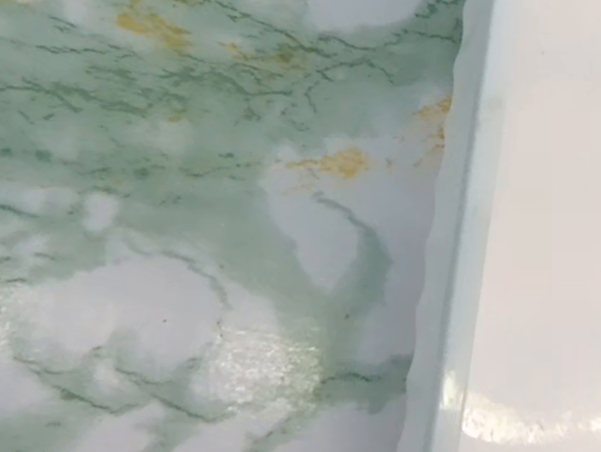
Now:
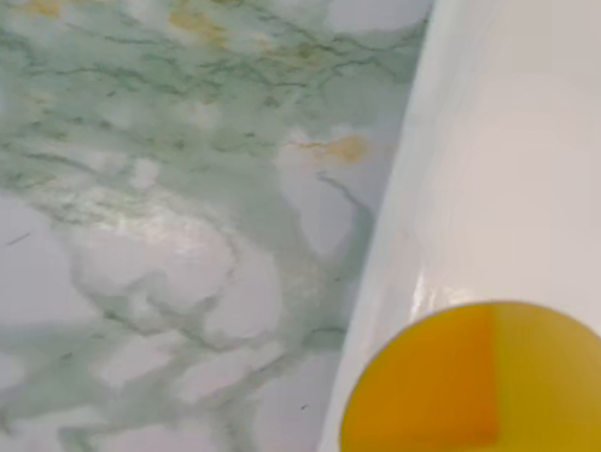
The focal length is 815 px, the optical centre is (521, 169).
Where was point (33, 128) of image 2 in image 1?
out of view
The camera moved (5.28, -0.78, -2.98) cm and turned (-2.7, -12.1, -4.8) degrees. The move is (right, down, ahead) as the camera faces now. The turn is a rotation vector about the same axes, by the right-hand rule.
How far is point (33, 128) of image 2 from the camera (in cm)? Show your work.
In image 1: out of view, so can't triangulate
Depth ≈ 23.1 cm
